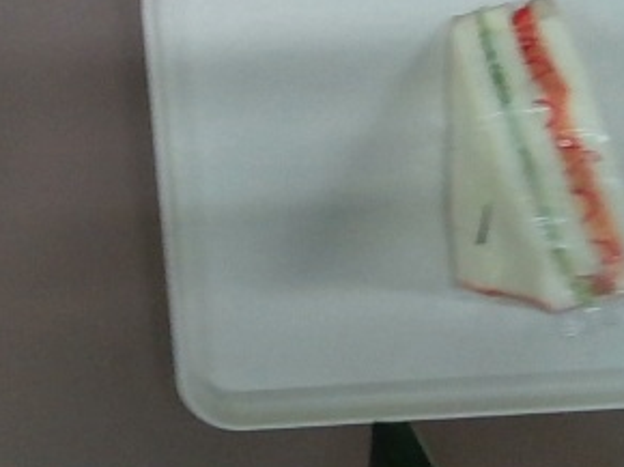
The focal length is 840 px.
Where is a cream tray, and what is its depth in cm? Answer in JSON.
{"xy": [295, 220], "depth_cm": 43.1}
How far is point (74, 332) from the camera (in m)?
0.455
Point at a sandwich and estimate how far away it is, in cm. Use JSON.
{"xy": [539, 158], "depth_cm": 35.3}
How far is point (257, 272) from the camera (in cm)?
44.1
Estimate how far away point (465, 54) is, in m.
0.385
